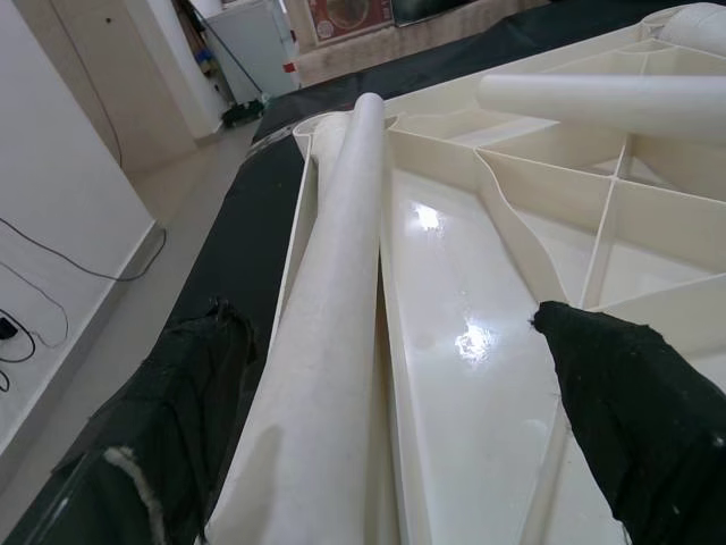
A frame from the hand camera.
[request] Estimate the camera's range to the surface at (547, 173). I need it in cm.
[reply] Close to 26.2 cm.
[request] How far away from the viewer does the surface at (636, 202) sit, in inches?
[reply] The depth is 8.7 in.
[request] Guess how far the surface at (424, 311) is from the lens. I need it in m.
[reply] Depth: 0.225 m.
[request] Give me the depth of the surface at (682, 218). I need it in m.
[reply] 0.208 m.
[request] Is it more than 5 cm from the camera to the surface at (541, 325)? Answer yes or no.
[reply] yes
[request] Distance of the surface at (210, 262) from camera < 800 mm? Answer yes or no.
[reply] yes
